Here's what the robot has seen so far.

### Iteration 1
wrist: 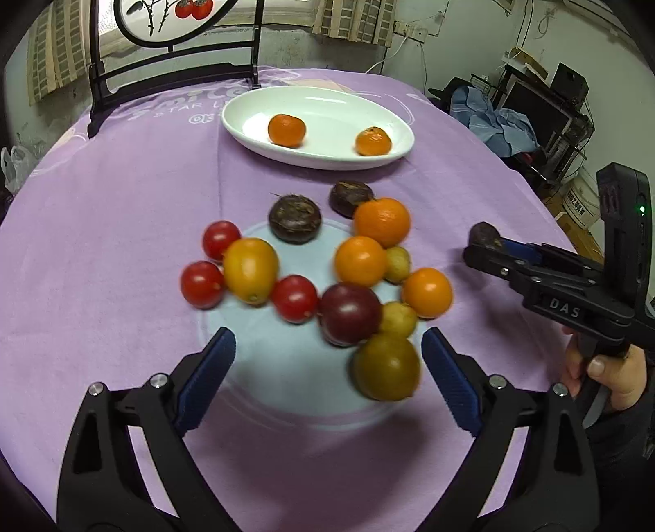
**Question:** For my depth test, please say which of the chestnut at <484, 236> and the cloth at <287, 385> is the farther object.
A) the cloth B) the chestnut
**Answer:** B


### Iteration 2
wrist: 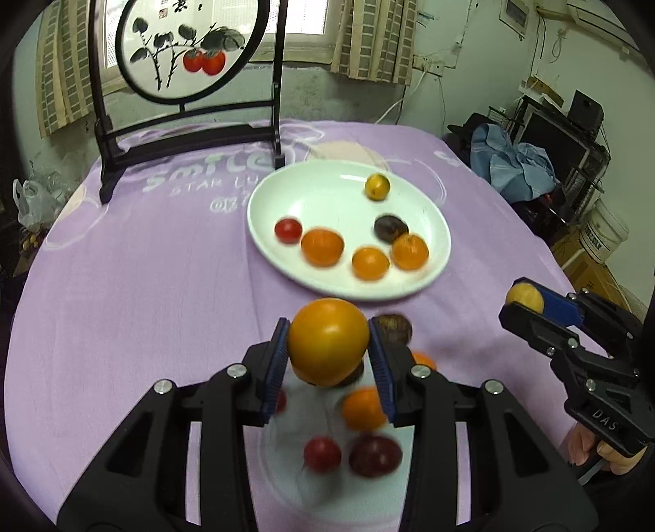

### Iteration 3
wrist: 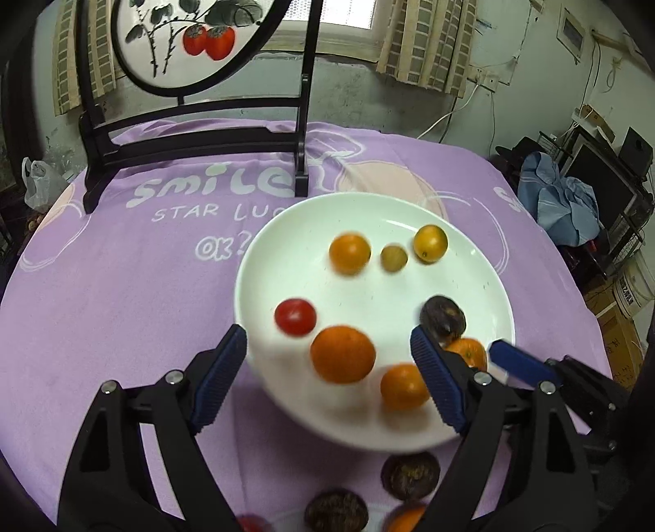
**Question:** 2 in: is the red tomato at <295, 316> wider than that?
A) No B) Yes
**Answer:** A

